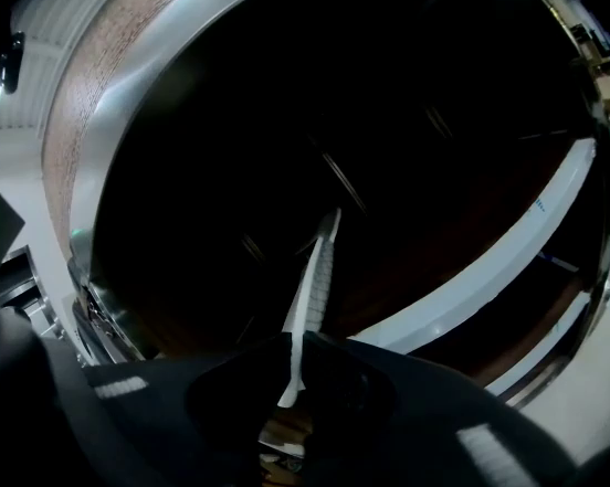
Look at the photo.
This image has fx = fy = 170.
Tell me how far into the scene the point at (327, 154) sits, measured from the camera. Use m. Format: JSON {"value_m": 0.432}
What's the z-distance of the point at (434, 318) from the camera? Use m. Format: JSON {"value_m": 0.101}
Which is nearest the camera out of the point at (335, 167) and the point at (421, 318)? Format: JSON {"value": "point at (421, 318)"}
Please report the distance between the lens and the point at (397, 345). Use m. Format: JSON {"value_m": 0.109}
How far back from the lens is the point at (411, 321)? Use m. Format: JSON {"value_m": 0.110}
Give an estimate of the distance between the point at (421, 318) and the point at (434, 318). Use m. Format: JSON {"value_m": 0.010}
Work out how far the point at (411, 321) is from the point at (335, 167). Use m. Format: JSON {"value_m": 0.426}
